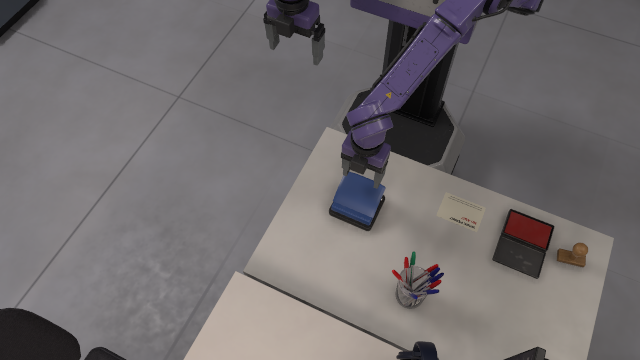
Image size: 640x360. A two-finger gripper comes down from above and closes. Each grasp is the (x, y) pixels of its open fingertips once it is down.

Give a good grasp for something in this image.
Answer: [[565, 245], [589, 258]]

